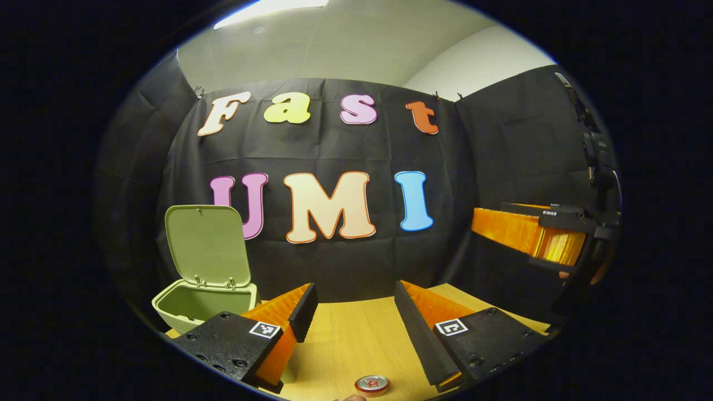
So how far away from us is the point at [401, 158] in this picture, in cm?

about 75.2 centimetres

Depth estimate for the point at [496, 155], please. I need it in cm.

about 73.5 centimetres

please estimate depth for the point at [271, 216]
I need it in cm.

about 61.4 centimetres

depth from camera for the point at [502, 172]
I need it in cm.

about 70.8 centimetres

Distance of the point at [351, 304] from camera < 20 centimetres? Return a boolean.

false

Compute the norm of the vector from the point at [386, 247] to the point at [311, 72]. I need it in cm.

about 223.6 centimetres

